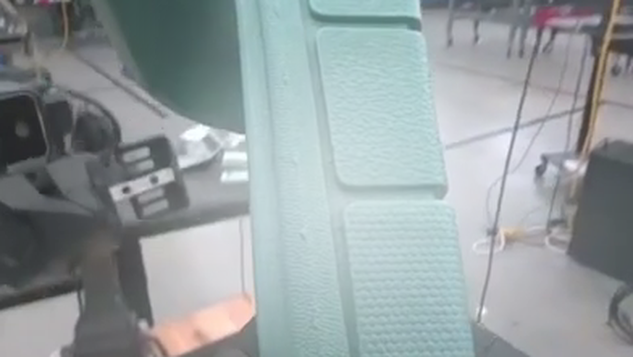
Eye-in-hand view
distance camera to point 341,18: 0.08 meters
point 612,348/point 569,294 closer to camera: Point 612,348
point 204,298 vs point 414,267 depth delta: 2.39 meters
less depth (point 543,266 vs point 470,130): Point 543,266
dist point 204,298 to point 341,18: 2.51 meters
